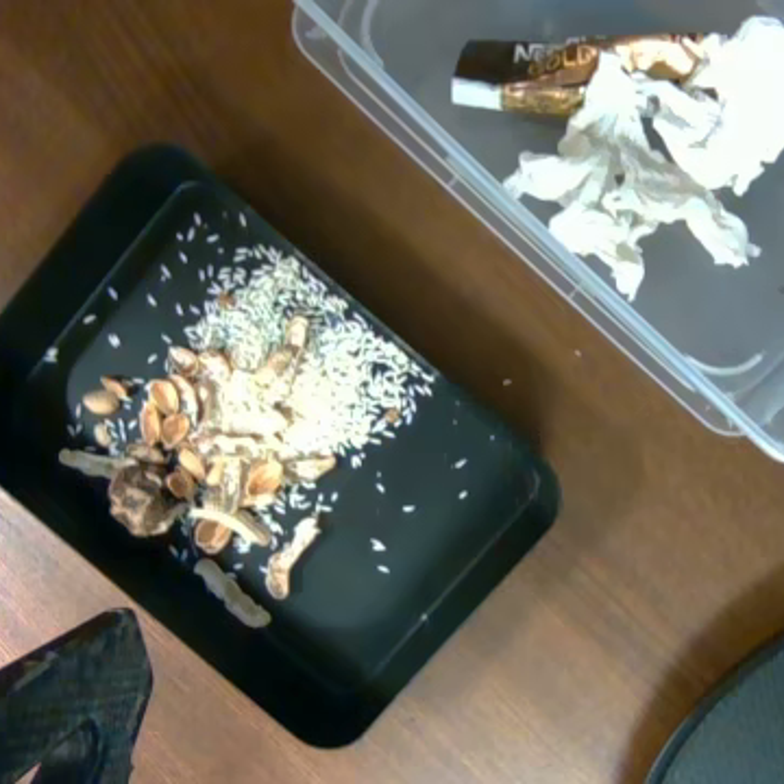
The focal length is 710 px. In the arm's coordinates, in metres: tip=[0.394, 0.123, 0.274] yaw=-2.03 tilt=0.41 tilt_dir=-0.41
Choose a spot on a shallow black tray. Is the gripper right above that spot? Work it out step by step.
Shallow black tray: at (366, 621)
Spot straight below the gripper: (506, 437)
Gap right in the image ~ -0.074 m
Gap up in the image ~ -0.101 m
Image right, in the arm's axes = (cos(yaw), sin(yaw)) = (cos(-2.03), sin(-2.03)) = (-0.443, -0.896)
Image up, in the arm's axes = (-sin(yaw), cos(yaw)) = (0.896, -0.443)
Move = gap right * image right + gap up * image up = -0.074 * (-0.443, -0.896) + (-0.101) * (0.896, -0.443) = (-0.058, 0.111) m
Goal = tip + move = (0.394, 0.123) + (-0.058, 0.111) = (0.336, 0.234) m
Distance to move = sqrt((-0.058)**2 + 0.111**2) = 0.125 m
Lined up (within 0.02 m)? 0.125 >= 0.02, so no
